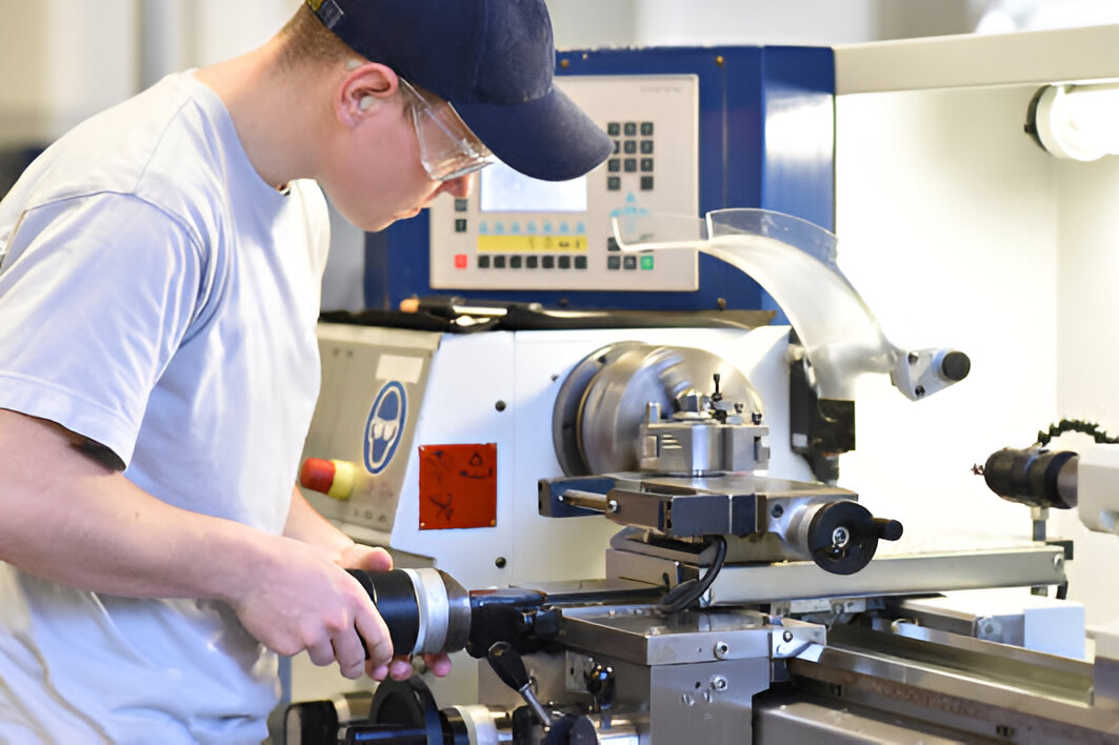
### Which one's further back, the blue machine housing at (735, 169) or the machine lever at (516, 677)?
blue machine housing

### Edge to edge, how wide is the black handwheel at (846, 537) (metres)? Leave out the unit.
0.079

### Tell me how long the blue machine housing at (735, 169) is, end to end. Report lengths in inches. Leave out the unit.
22.2

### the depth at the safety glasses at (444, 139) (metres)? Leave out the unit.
1.916

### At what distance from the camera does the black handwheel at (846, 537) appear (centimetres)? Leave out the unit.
194.9

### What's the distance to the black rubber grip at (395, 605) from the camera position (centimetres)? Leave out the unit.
187.7

